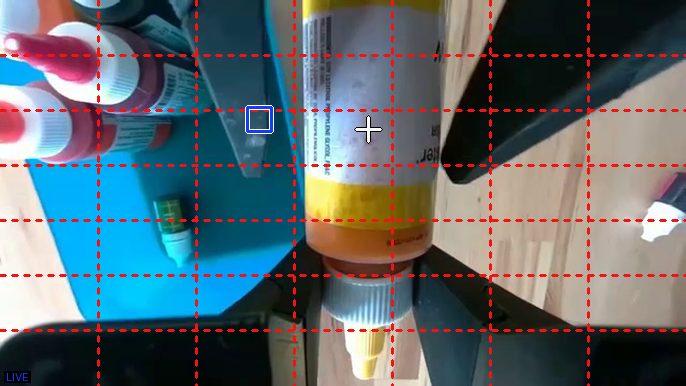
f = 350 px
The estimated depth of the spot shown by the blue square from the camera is 0.07 metres.
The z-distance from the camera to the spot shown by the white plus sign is 0.08 metres.
